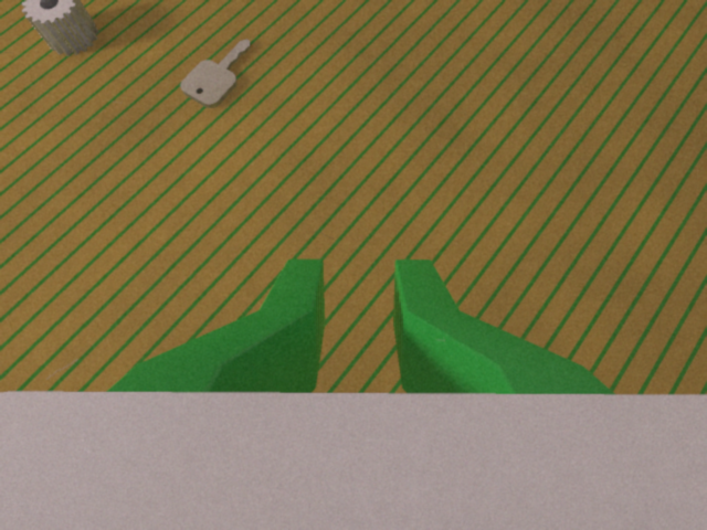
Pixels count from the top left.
the depth at the point at (x=510, y=13)? Answer: The camera is 10.7 in from the point at (x=510, y=13).
the depth at the key @ (x=213, y=78)? Answer: The camera is 9.9 in from the key @ (x=213, y=78).
the depth at the gear @ (x=62, y=24)? Answer: The camera is 9.6 in from the gear @ (x=62, y=24).
the depth at the point at (x=584, y=275)? Answer: The camera is 8.6 in from the point at (x=584, y=275).
the depth at the point at (x=428, y=8)? Answer: The camera is 10.7 in from the point at (x=428, y=8).
the depth at the point at (x=589, y=80)? Answer: The camera is 10.1 in from the point at (x=589, y=80).
From the camera, how far is the point at (x=278, y=96)? Answer: The depth is 9.9 in.
